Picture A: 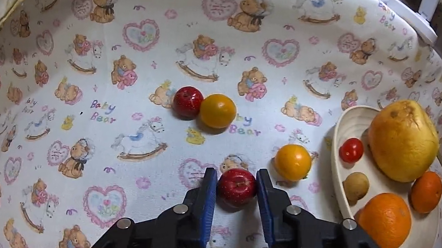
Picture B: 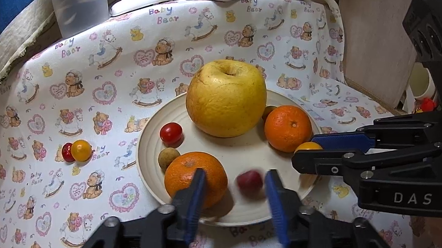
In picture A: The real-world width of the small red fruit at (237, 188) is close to 0.9 inches.
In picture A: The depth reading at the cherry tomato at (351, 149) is 5.8 inches.
